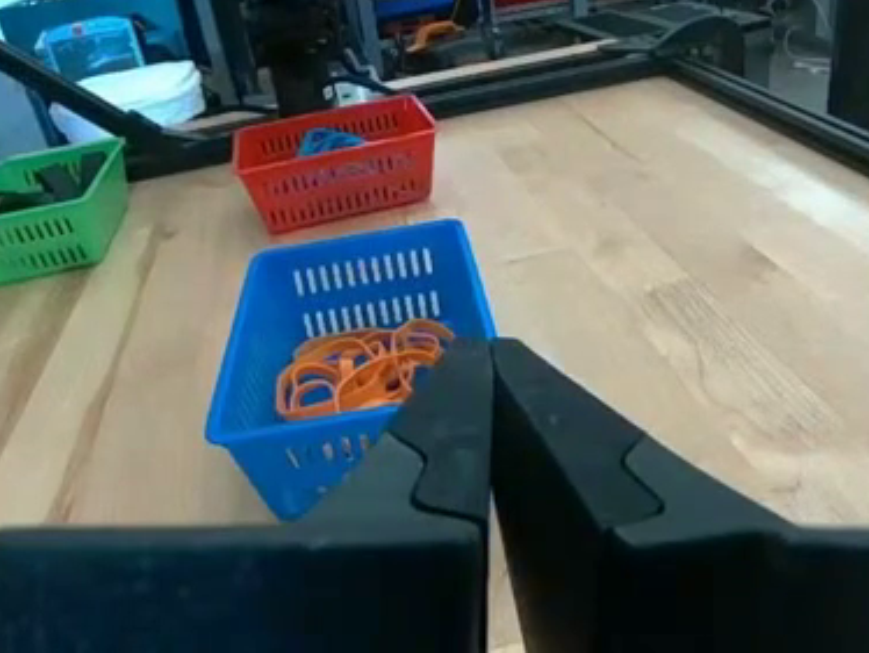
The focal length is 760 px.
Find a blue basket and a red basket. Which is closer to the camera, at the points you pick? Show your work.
Blue basket: pixel (377, 280), depth ≈ 40.9 cm
Red basket: pixel (340, 184), depth ≈ 55.1 cm
Compare the depths: 40.9 < 55.1
Answer: blue basket
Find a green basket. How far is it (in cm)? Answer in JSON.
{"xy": [26, 245], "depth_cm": 54.7}
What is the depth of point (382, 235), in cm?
40.2
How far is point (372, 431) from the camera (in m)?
0.275
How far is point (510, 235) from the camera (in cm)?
50.6
